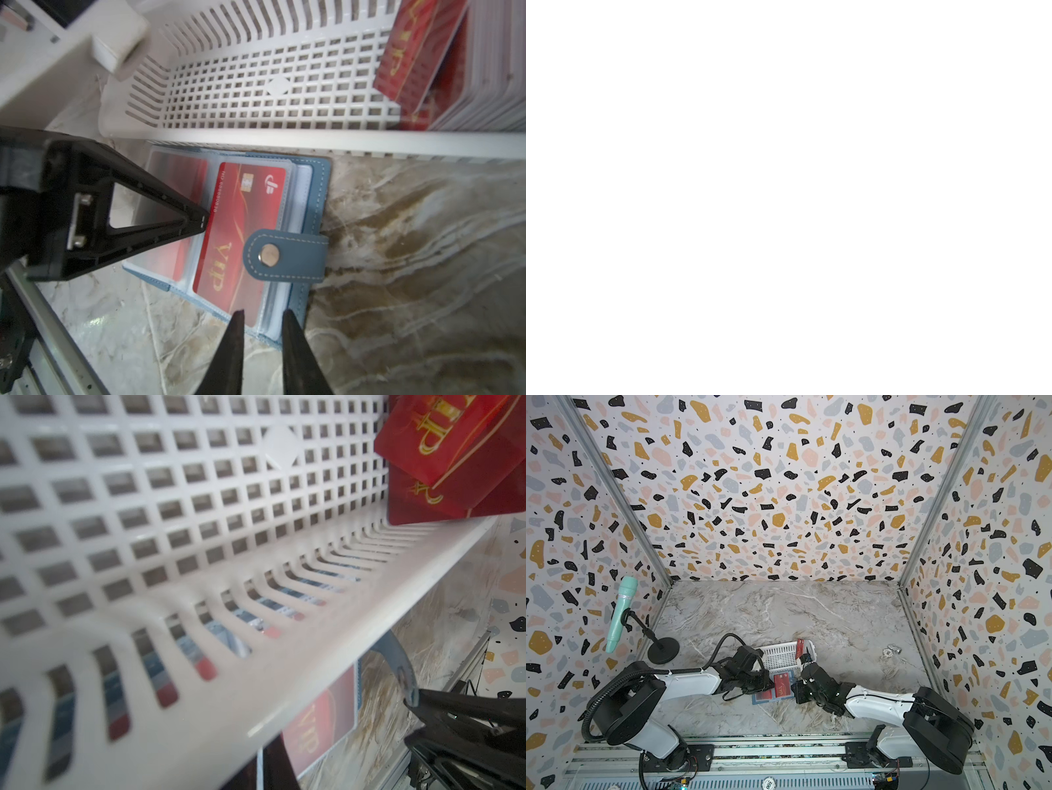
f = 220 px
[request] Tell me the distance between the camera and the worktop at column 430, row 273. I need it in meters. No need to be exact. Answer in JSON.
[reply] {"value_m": 0.10}
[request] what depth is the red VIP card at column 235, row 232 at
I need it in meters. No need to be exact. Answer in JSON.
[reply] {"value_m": 0.14}
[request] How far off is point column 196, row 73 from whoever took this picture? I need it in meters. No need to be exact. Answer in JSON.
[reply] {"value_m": 0.20}
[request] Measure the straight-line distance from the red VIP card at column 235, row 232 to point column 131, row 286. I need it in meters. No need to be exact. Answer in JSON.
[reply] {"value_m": 0.12}
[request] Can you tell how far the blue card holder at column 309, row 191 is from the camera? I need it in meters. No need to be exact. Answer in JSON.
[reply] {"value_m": 0.13}
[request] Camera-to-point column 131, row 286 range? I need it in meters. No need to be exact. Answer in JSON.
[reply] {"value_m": 0.19}
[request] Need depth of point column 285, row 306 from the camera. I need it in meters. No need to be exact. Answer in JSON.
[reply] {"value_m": 0.12}
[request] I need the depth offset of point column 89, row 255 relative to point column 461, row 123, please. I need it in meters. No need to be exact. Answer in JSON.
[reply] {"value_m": 0.04}
